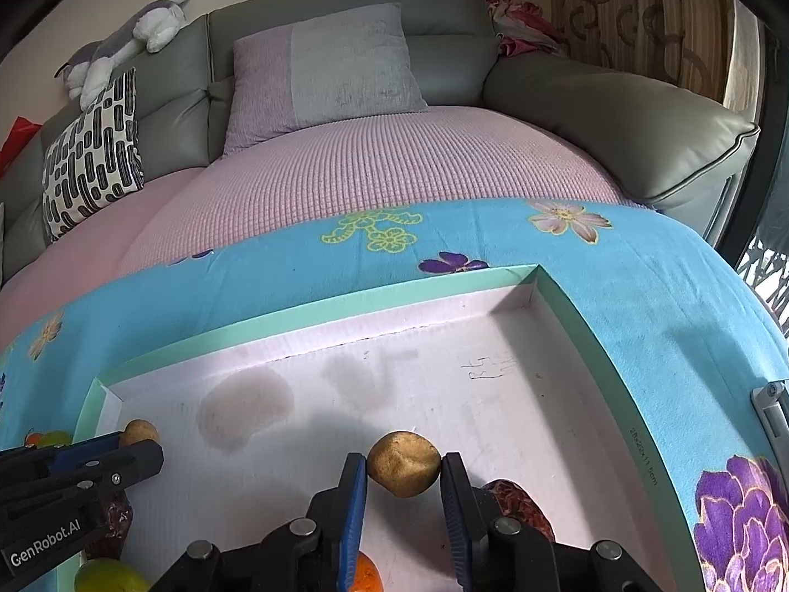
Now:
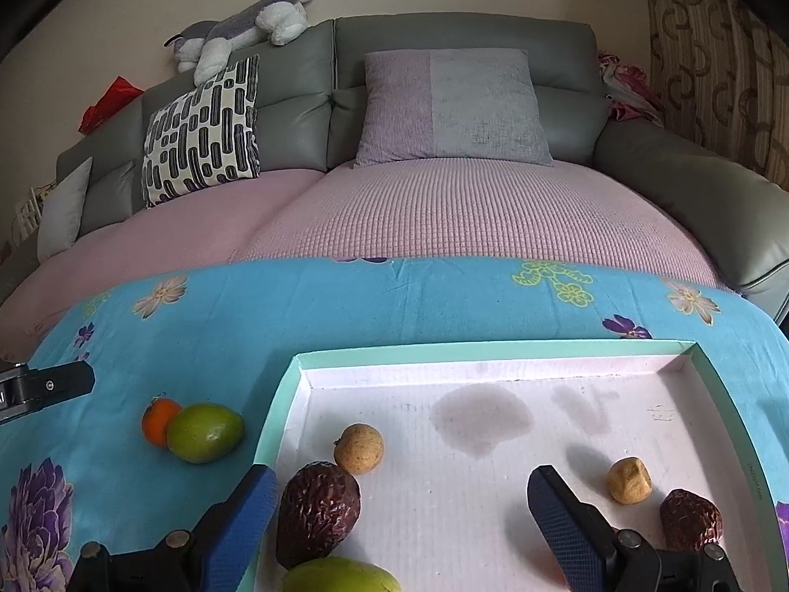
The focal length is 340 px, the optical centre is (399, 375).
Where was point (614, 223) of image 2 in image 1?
[477, 154]
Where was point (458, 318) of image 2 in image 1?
[247, 299]
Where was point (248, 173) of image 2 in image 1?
[133, 186]
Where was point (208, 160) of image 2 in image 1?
[95, 183]
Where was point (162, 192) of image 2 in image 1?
[61, 224]
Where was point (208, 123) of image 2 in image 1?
[92, 147]
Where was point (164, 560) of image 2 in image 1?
on the gripper
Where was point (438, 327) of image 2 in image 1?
[226, 314]
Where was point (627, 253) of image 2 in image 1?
[491, 183]
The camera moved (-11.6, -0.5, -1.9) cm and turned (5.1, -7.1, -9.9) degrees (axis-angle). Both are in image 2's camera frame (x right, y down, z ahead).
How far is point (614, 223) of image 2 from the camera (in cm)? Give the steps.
Match in image 1: (477, 154)
Lens distortion: too large to triangulate
Depth ≈ 36.7 cm
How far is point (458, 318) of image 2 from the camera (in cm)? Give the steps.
Match in image 1: (247, 299)
Lens distortion: too large to triangulate
Depth ≈ 25.7 cm
